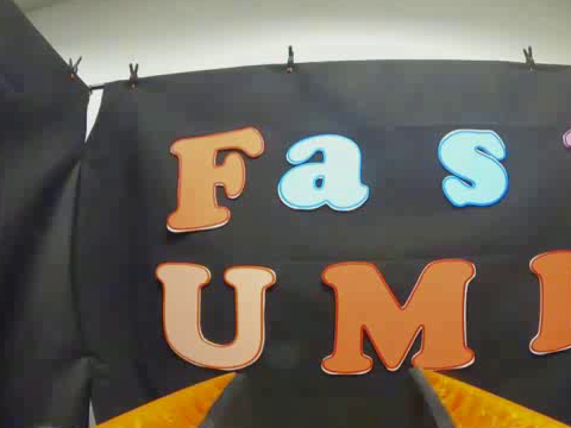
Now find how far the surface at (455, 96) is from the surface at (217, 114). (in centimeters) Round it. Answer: Approx. 69 cm.
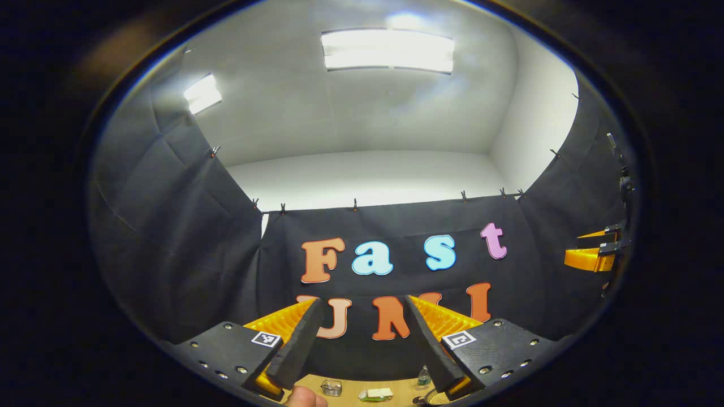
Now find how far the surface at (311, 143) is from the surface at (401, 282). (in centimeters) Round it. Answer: Approx. 242 cm.
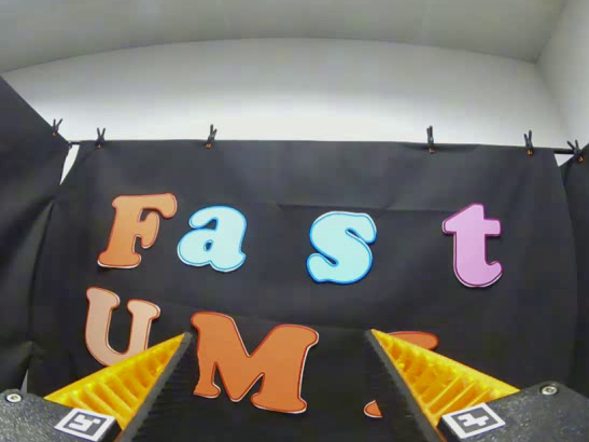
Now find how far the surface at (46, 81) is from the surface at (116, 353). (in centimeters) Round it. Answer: Approx. 228 cm.
